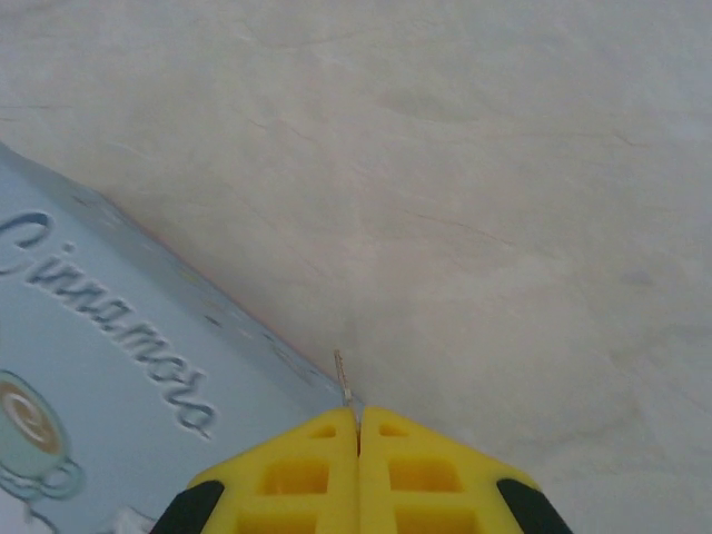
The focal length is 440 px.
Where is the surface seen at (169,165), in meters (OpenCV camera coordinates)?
(-0.082, -0.047, 0.198)

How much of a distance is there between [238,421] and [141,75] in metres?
0.18

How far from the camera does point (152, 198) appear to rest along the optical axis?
0.20m

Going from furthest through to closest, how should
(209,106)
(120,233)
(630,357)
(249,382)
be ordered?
(209,106) → (630,357) → (120,233) → (249,382)

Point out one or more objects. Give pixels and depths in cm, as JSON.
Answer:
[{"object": "key", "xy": [342, 376], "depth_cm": 17.6}]

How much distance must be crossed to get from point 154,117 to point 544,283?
0.19m

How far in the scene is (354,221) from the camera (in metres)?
0.19

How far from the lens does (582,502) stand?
0.558 ft

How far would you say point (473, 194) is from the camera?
0.19m

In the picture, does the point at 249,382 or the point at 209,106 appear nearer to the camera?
the point at 249,382

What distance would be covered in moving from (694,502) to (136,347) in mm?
208

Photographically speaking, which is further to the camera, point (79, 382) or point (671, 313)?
point (671, 313)

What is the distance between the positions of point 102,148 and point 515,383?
21.0 centimetres

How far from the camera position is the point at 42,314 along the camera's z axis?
11.4 cm

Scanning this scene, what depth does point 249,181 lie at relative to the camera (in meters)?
0.20

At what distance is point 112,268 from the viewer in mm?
115

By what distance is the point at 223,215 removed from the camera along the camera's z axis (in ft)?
0.64

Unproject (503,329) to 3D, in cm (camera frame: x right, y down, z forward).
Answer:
(6.3, 2.5, 18.0)
